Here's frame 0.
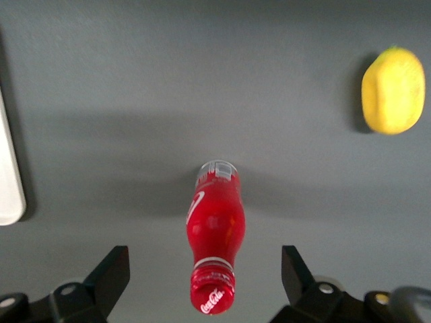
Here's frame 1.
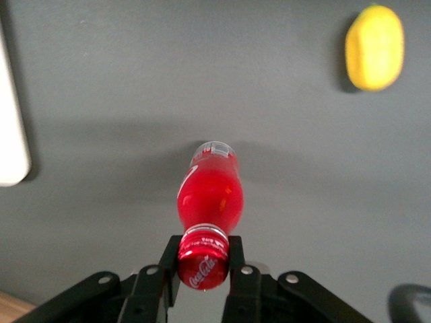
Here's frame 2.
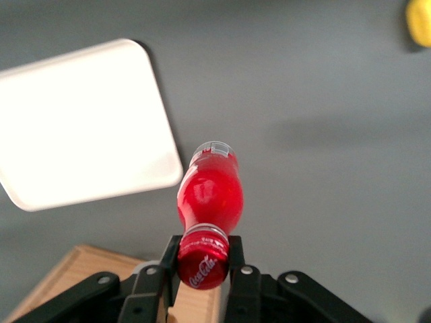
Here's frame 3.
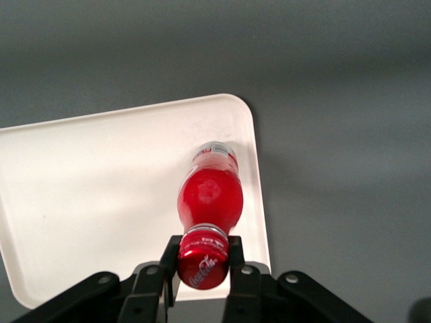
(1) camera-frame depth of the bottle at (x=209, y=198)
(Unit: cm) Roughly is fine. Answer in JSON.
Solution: {"result_cm": 16}
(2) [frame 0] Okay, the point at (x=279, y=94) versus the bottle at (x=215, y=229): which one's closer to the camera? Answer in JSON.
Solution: {"result": "bottle at (x=215, y=229)"}
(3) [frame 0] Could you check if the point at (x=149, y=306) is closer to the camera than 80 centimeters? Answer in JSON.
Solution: {"result": true}
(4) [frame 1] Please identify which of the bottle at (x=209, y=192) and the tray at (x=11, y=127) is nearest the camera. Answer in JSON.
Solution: {"result": "bottle"}
